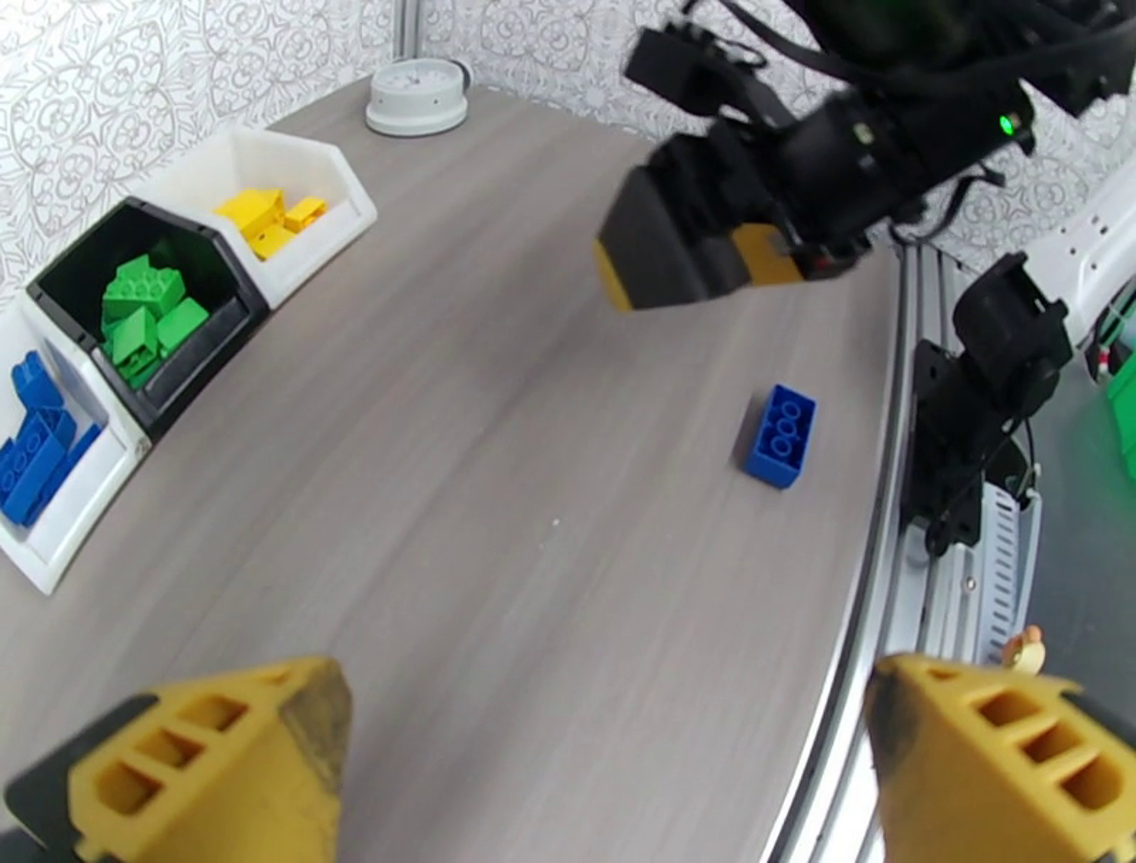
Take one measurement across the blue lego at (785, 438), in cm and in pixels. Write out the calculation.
True size ≈ 3.3 cm
Endpoints: (758, 429), (807, 446)
Apparent size = √((807 - 758)² + (446 - 429)²) = 52 px
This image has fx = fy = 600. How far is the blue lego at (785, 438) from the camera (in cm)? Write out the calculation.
Depth = focal length · true size / apparent size = 600 · 3.3 / 52 = 38.1 cm
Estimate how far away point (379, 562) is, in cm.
28.2
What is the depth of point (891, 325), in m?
0.480
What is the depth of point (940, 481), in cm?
36.2
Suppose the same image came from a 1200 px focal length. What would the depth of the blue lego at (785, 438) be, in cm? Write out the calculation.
Depth = focal length · true size / apparent size = 1200 · 3.3 / 52 = 76.2 cm
